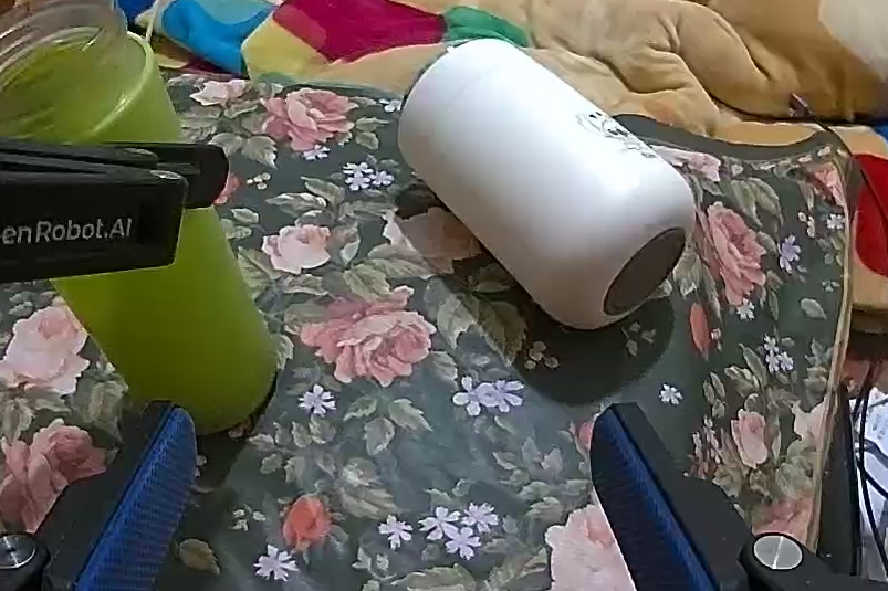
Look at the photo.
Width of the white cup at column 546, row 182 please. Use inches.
3.2 in.
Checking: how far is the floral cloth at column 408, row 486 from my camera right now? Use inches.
10.3 in.
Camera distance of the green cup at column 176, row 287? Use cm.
21.4 cm.
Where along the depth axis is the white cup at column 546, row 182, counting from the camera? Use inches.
10.6 in.
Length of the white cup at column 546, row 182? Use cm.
14.5 cm.
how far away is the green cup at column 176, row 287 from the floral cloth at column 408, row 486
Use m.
0.122 m.
